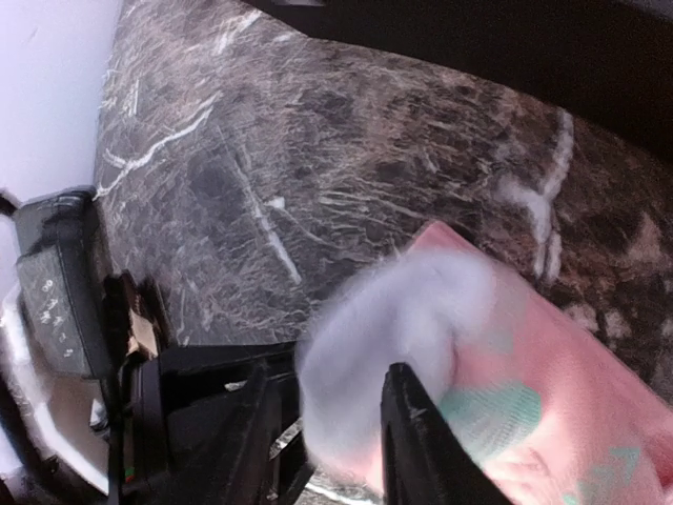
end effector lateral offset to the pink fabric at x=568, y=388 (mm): right by 82
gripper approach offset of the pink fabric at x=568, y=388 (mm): 7
